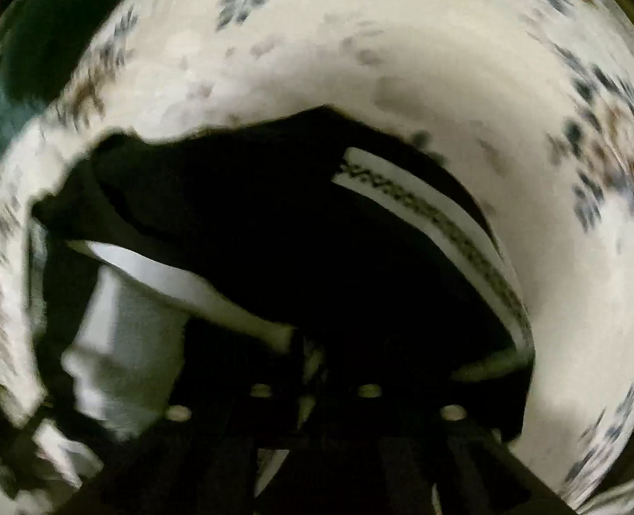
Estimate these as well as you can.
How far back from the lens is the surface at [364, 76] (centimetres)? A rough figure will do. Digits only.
13
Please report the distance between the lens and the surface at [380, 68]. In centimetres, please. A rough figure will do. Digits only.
13
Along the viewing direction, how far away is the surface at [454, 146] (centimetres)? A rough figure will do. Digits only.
12
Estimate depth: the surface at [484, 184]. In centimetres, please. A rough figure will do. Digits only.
12
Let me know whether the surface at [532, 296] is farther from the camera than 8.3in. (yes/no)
no
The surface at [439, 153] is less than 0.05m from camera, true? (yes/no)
no
